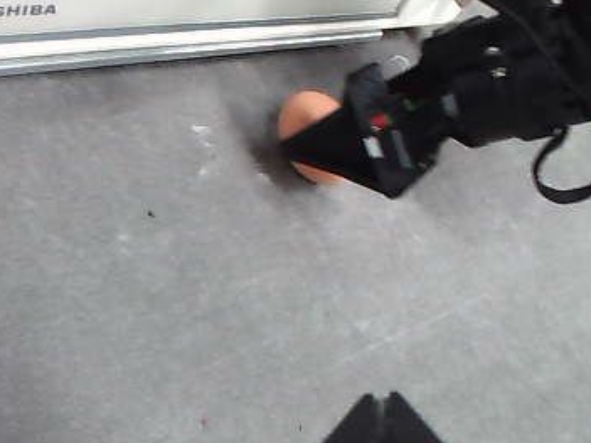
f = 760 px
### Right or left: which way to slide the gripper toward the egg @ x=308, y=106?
Left.

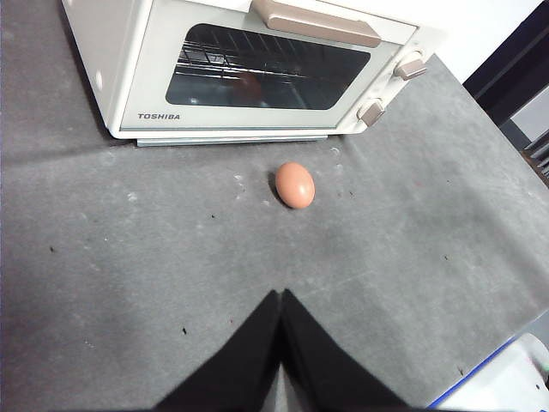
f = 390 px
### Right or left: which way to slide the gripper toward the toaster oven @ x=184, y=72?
Left.

